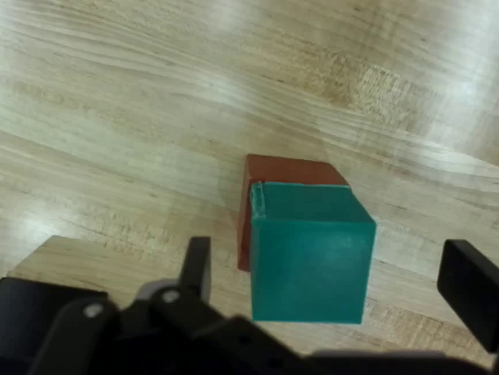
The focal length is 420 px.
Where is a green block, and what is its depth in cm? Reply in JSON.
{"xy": [312, 271], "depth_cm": 15.7}
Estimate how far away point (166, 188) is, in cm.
24.9
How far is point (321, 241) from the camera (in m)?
0.153
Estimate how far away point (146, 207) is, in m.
0.253
